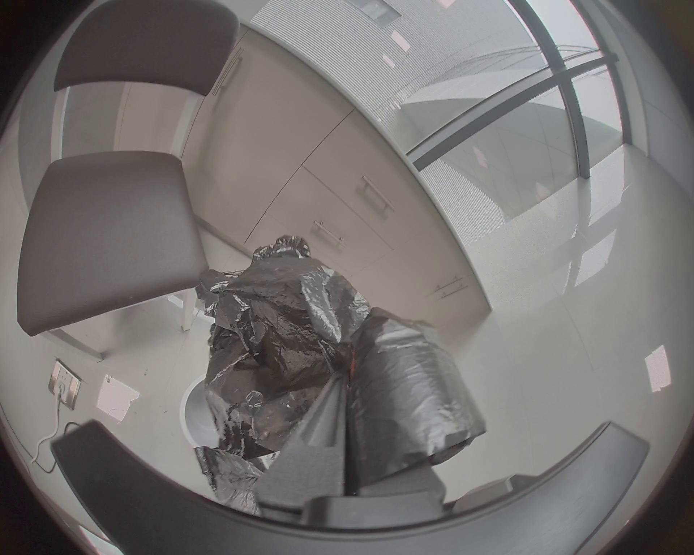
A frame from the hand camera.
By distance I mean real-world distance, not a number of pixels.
Measured point to point, the point at x=380, y=289 and the point at x=352, y=138 are 649 mm apart.
The distance from the point at x=458, y=349 to the point at x=317, y=129 is 1281 mm.
The point at x=329, y=231 has a depth from the camera of 666 mm.
The real-world distance between the point at x=329, y=231 and the point at x=188, y=170 is approximately 573 mm.
